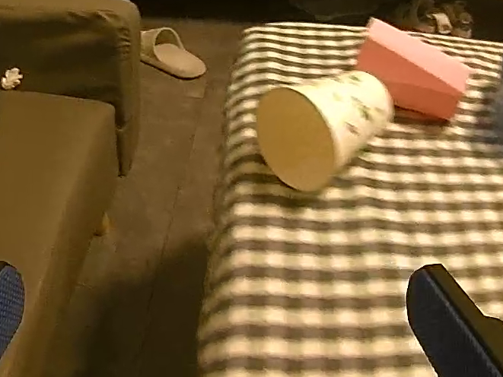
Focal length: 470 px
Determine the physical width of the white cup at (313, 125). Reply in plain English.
About 6.0 centimeters, judging by the image.
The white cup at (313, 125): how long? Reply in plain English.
Best guess, 9.5 centimeters.
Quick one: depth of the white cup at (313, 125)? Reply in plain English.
About 27.8 centimeters.
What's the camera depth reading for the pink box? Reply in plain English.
Estimated at 34.5 centimeters.
